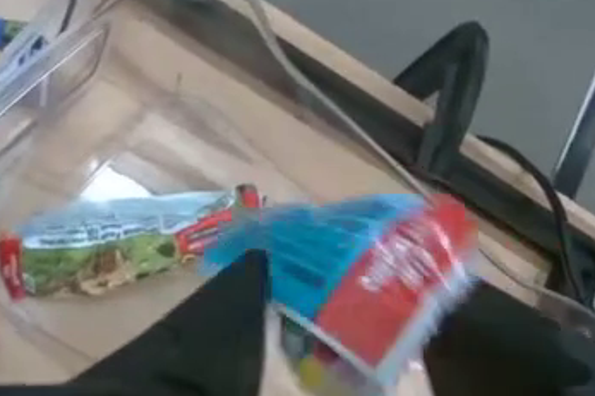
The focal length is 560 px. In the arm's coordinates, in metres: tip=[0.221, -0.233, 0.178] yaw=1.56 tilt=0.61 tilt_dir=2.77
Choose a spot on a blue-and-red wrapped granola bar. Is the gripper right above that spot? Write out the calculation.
Blue-and-red wrapped granola bar: at (378, 273)
Spot straight below the gripper: (342, 270)
Error right in the image ≈ -0.001 m
Error up in the image ≈ -0.001 m
Image right, in the arm's axes = (cos(yaw), sin(yaw)) = (cos(1.56), sin(1.56)) = (0.011, 1.000)
Image up, in the arm's axes = (-sin(yaw), cos(yaw)) = (-1.000, 0.011)
Move = error right × image right + error up × image up = -0.001 × (0.011, 1.000) + (-0.001) × (-1.000, 0.011) = (0.001, -0.001) m
Goal = tip + move = (0.221, -0.233) + (0.001, -0.001) = (0.222, -0.234) m
Length of the move = √(0.001² + (-0.001)²) = 0.001 m
Lined up (within 0.02 m)? 0.001 < 0.02, so yes
